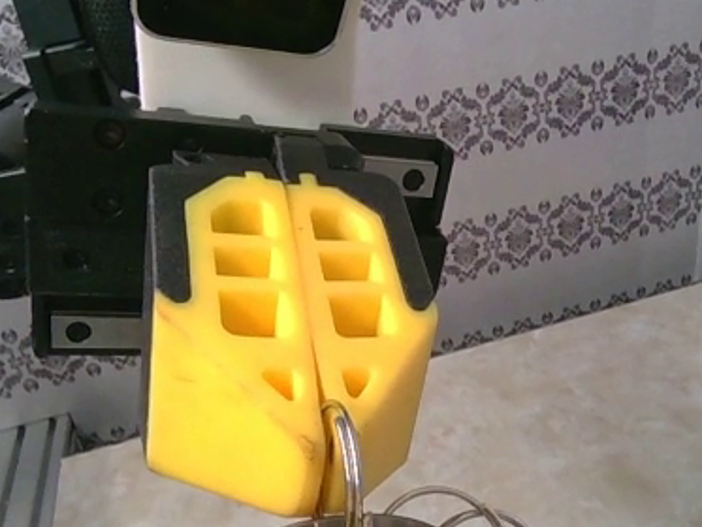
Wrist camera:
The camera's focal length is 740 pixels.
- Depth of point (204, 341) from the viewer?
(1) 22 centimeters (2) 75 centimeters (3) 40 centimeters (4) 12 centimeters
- (4)
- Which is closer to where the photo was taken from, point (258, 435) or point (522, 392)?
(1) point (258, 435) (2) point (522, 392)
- (1)
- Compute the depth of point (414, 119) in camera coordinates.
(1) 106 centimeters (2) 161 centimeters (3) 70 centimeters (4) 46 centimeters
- (3)
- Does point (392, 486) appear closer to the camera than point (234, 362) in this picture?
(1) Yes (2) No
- (2)
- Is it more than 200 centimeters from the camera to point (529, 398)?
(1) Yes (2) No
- (2)
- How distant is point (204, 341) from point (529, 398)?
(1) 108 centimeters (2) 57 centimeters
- (2)
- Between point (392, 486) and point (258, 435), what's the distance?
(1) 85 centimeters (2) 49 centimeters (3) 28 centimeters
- (2)
